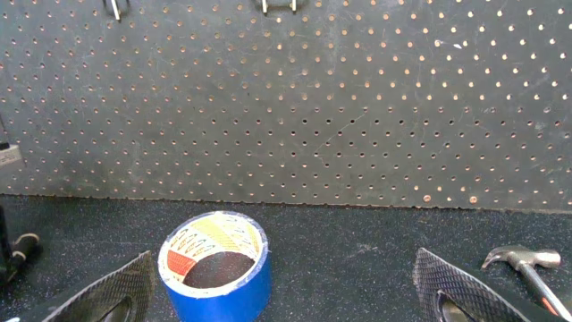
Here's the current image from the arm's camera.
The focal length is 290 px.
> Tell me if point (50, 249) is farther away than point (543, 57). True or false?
true
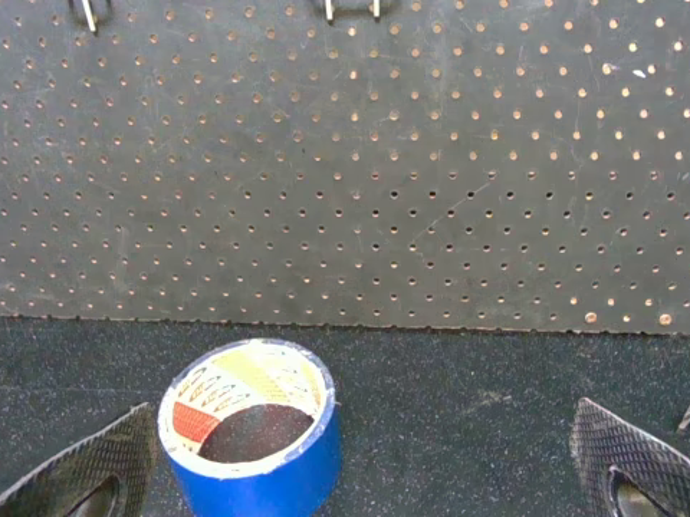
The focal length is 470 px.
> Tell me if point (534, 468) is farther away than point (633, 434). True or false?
true
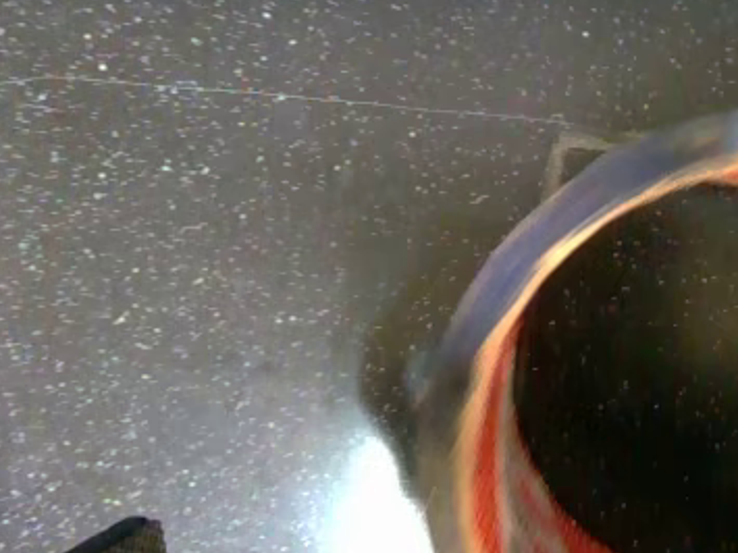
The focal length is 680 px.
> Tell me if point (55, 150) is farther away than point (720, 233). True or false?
true
